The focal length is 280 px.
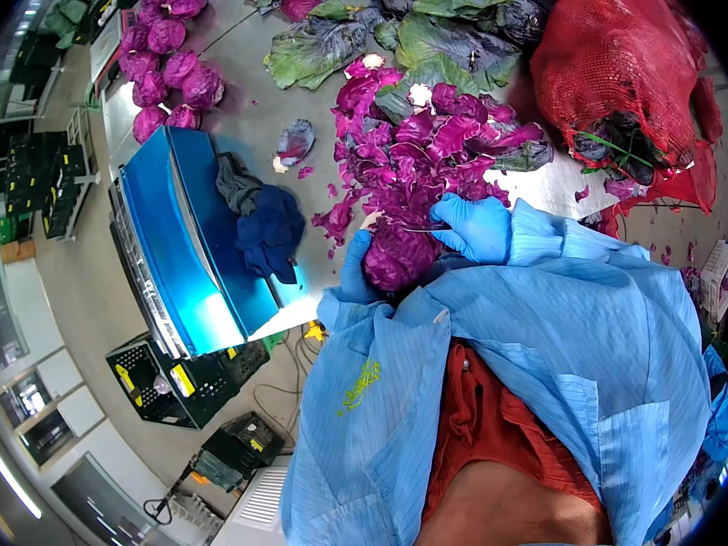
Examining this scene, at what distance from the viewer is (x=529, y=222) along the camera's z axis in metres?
0.289

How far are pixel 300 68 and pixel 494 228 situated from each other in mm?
507

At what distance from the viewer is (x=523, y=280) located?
0.810 feet

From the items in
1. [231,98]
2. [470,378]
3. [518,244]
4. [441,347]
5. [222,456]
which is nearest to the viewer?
[470,378]

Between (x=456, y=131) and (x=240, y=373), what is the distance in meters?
1.132

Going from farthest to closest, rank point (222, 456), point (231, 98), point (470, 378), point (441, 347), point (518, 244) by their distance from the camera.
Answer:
point (222, 456) > point (231, 98) > point (518, 244) > point (441, 347) > point (470, 378)

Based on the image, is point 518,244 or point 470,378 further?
point 518,244

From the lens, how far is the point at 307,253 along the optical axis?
60.9 cm

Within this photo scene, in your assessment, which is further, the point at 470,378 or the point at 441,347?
the point at 441,347

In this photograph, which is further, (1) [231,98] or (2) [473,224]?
(1) [231,98]

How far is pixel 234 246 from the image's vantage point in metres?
0.542

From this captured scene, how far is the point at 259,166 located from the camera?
55.5 centimetres

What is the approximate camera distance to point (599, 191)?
1.369 ft

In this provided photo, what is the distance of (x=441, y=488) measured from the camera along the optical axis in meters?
0.137

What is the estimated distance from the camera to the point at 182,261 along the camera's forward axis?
0.478m

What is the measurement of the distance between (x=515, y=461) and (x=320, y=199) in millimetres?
539

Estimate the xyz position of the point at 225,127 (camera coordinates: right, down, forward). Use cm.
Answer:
(-32.9, -35.5, 54.8)

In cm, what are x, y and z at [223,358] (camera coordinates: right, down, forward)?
(-55.3, 34.1, 97.2)

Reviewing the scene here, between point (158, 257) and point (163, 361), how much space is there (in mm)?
416

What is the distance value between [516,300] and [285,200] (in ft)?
1.512

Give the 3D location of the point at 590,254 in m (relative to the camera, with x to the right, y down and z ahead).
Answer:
(0.276, -0.023, 0.256)

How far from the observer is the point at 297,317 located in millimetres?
629

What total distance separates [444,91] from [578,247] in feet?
1.144
